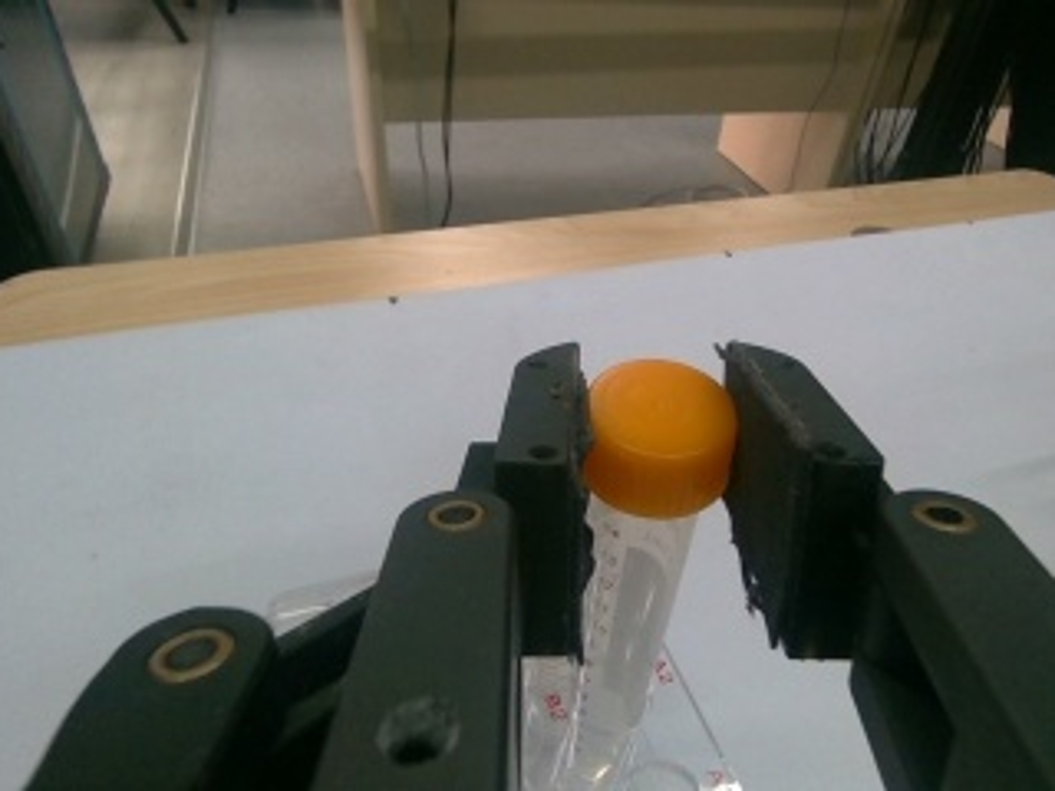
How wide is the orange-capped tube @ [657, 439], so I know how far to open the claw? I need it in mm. 19 millimeters, roughly.
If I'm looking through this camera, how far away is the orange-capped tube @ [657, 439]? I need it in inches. Close to 3.7 inches.
